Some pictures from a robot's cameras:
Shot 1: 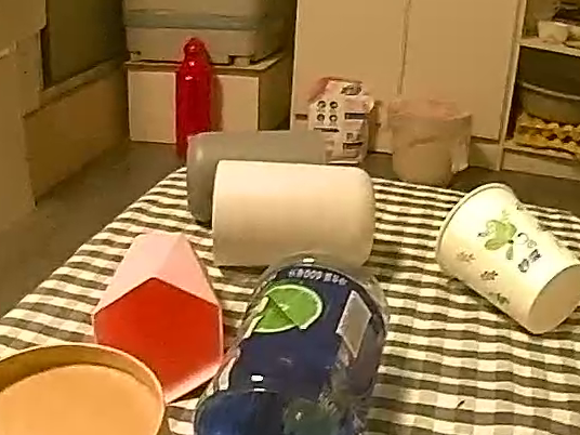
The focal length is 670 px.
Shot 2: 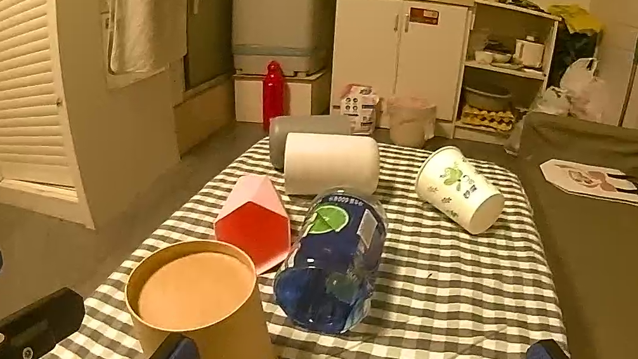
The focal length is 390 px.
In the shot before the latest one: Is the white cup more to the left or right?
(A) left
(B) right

B

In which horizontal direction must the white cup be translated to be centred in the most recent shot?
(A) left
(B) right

A

